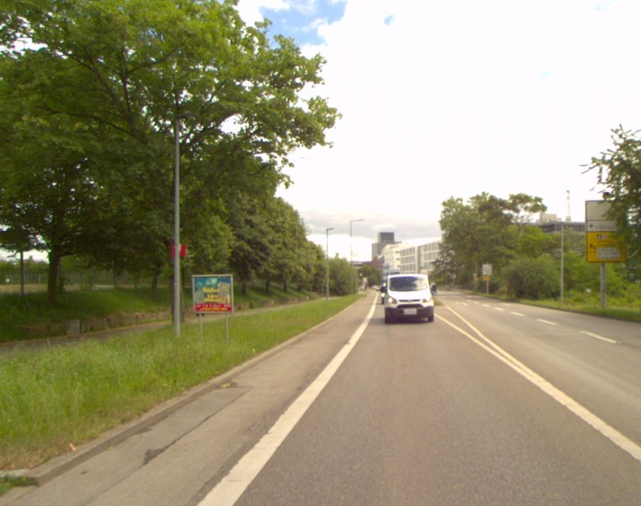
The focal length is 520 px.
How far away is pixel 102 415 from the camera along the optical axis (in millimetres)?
6413

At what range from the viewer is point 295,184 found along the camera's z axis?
1967cm

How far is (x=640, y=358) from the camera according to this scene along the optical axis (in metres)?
10.2

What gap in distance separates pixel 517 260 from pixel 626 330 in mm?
29458

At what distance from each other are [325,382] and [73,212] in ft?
50.3

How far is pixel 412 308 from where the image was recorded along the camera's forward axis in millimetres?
20917

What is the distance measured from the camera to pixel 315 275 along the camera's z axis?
219ft

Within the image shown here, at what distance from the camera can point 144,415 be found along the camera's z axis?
6.61 metres

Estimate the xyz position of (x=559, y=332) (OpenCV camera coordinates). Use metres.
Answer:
(7.94, 2.58, 15.93)

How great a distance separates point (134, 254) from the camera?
2129cm

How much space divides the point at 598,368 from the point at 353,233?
202 ft

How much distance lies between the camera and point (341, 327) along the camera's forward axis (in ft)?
68.3

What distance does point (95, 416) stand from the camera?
21.4 feet

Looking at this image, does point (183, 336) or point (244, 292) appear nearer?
point (183, 336)

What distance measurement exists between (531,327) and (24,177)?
16905 mm

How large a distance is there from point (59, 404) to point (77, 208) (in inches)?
608

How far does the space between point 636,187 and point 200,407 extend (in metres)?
22.9

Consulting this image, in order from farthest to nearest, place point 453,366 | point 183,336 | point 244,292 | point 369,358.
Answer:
point 244,292 → point 183,336 → point 369,358 → point 453,366

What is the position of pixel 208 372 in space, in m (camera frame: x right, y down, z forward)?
(-1.85, 2.13, 9.51)

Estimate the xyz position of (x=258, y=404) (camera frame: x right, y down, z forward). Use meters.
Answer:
(-0.82, 2.20, 7.63)

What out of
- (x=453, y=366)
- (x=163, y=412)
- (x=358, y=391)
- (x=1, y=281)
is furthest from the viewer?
(x=1, y=281)

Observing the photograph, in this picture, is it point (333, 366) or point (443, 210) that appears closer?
point (333, 366)

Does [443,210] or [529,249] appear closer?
[529,249]
